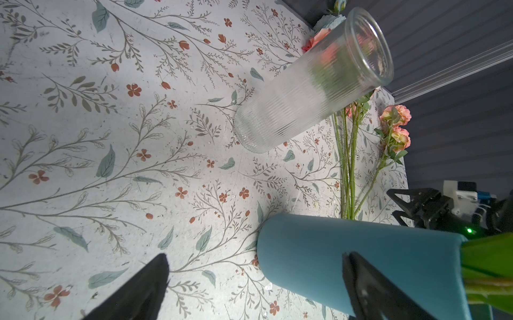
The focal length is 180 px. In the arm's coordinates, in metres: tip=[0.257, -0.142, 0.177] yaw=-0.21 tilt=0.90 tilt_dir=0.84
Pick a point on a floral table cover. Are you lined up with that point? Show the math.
Floral table cover: at (130, 177)
Going straight down, the gripper lands at: (185, 236)
Gap right in the image ≈ -0.068 m
Gap up in the image ≈ 0.064 m
Image right, in the arm's axes = (cos(yaw), sin(yaw)) = (cos(-0.21), sin(-0.21)) = (0.978, -0.208)
Image up, in the arm's axes = (-sin(yaw), cos(yaw)) = (0.208, 0.978)
Move = gap right × image right + gap up × image up = -0.068 × (0.978, -0.208) + 0.064 × (0.208, 0.978) = (-0.053, 0.077) m
Goal = tip + move = (0.257, -0.142) + (-0.053, 0.077) = (0.204, -0.065) m
Distance to move = √((-0.053)² + 0.077²) = 0.093 m
Lined up (within 0.02 m)? 0.093 ≥ 0.02, so no
